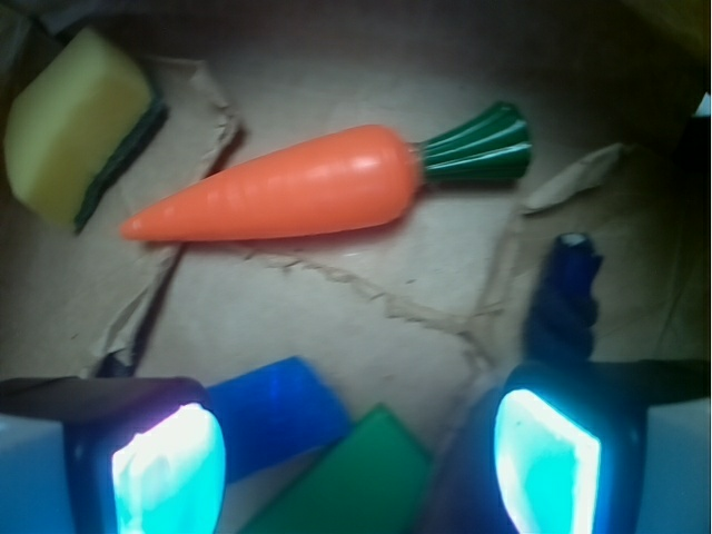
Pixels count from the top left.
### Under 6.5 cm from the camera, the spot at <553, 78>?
no

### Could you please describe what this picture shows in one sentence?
A toy carrot lies on a torn, cardboard-like surface with a yellow sponge, a blue object, a green object and a dark blue twisted object around it, while two brightly lit gripper fingers reach in from the bottom.

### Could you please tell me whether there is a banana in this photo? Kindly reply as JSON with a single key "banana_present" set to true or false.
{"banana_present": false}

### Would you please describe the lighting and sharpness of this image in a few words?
Dim, uneven lighting; slightly blurry.

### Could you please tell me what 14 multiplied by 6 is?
14 multiplied by 6 is 84.

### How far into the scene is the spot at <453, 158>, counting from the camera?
9.9 cm

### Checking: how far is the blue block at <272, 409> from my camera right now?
9.9 cm

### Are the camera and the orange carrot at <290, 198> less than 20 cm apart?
yes

